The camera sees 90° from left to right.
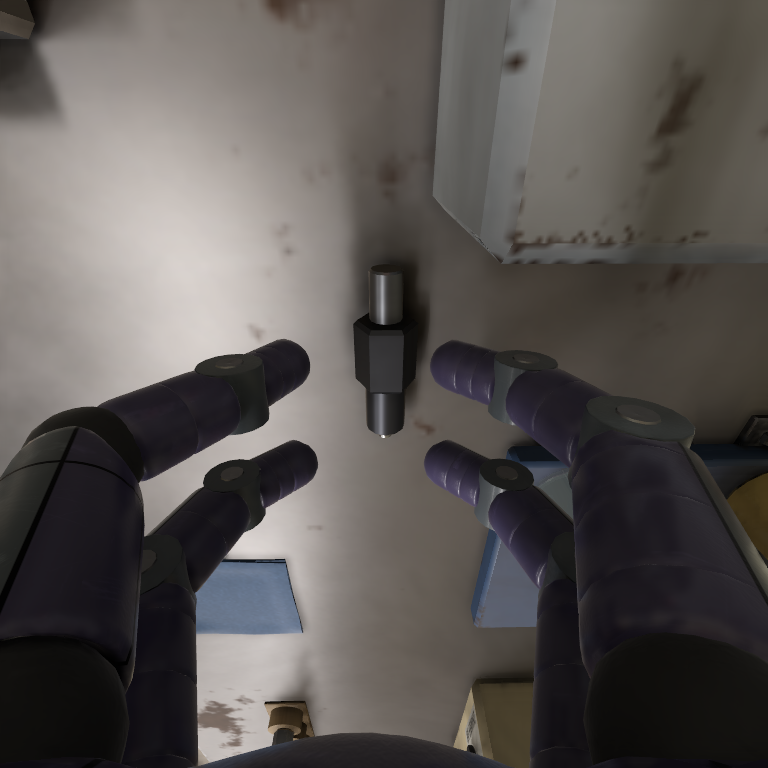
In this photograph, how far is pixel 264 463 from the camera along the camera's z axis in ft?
0.470

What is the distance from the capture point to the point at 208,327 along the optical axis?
20.0cm

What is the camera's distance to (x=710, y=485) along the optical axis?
6.4cm

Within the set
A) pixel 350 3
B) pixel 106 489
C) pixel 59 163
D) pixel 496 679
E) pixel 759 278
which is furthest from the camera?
pixel 496 679

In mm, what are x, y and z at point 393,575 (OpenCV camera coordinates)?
(8, 164, 325)

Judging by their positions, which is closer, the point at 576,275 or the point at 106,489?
the point at 106,489

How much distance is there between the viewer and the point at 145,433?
0.086 m

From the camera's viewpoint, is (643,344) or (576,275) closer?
(576,275)

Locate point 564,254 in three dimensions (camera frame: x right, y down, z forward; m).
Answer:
(0.042, -0.030, 0.088)

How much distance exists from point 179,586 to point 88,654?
6.4 centimetres

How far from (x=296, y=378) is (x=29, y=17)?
155mm

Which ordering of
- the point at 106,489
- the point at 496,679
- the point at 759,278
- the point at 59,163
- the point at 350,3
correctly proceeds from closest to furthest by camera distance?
the point at 106,489
the point at 350,3
the point at 59,163
the point at 759,278
the point at 496,679

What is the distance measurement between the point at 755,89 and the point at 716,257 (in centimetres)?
3.3

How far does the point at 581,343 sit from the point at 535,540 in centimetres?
13.5

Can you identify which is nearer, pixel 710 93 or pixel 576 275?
pixel 710 93

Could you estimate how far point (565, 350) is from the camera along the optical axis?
21.1 cm

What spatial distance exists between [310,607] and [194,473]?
183 mm

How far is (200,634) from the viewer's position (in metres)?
0.373

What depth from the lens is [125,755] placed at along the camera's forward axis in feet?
0.209

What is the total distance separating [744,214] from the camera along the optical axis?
0.267 ft

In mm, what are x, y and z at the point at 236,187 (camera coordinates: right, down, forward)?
(-64, -86, 166)

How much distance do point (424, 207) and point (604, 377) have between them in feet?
0.470

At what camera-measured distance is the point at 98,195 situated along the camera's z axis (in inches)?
6.54
